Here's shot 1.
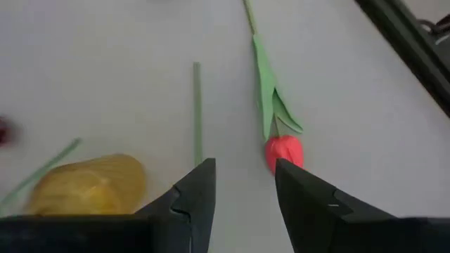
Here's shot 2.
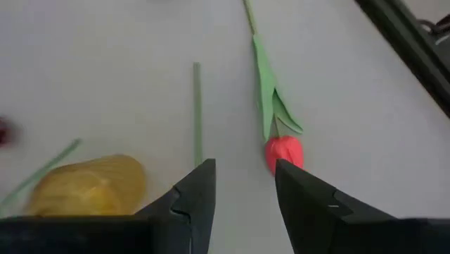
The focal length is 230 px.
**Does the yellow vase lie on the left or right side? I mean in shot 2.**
left

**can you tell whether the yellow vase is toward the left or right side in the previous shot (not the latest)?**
left

